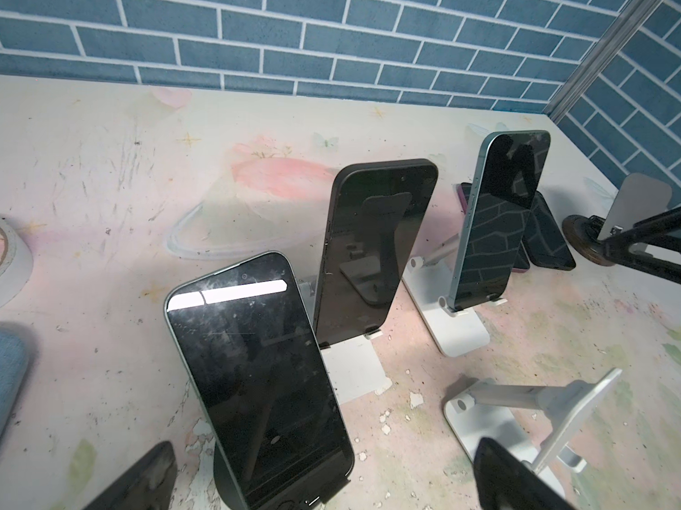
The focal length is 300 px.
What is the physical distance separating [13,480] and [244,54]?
543 millimetres

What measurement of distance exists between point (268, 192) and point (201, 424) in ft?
0.845

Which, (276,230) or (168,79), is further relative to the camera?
(168,79)

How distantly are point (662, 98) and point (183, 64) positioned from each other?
2.842 ft

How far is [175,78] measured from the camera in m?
0.487

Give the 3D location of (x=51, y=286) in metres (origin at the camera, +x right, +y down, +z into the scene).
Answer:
(-0.260, 0.026, 0.254)

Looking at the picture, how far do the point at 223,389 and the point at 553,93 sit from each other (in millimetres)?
934

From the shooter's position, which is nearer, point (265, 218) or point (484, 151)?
point (484, 151)

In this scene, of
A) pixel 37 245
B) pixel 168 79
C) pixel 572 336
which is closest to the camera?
pixel 37 245

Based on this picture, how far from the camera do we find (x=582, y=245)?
1.600 feet

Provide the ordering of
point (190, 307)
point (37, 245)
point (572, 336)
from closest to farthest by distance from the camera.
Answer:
1. point (190, 307)
2. point (37, 245)
3. point (572, 336)

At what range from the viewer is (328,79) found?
22.42 inches

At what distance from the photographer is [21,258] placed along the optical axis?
247mm

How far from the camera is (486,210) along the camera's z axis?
260 millimetres

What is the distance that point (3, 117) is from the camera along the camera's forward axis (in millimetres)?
346

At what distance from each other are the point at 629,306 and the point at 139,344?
620 mm

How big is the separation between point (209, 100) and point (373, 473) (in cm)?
50.0

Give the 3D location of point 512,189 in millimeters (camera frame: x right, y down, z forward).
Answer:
(141, -49, 264)

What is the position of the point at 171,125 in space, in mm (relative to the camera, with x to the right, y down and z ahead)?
(-232, -163, 412)

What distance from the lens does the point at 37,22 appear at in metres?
0.389

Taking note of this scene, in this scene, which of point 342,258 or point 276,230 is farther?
point 276,230

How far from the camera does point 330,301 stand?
0.727 ft

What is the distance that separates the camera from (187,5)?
42.7 centimetres
